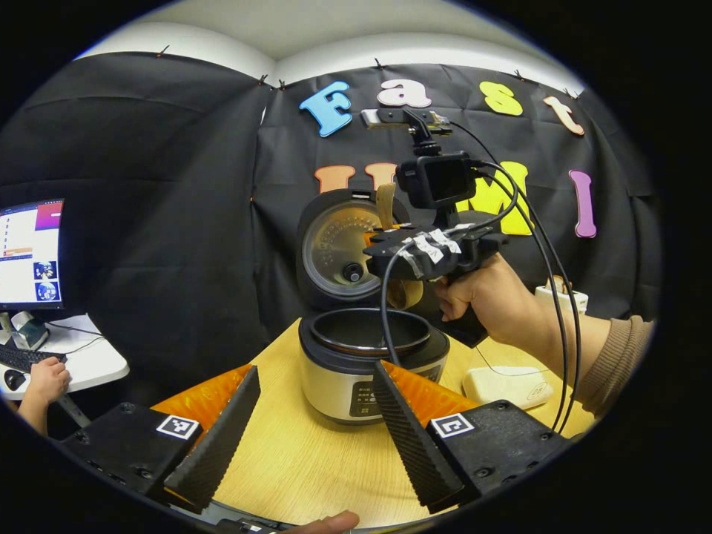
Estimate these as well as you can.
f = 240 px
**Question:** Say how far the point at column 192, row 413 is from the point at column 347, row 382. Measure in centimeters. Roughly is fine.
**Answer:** 20 centimeters.

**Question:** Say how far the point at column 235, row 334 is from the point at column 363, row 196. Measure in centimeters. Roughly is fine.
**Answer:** 79 centimeters.

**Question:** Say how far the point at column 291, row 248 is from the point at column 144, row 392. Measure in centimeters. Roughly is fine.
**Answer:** 90 centimeters.

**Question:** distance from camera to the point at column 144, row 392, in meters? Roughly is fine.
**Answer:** 0.49 meters.

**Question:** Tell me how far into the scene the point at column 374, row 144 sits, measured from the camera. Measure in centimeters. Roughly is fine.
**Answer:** 77 centimeters.

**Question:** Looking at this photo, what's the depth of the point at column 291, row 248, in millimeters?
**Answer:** 832 millimeters.

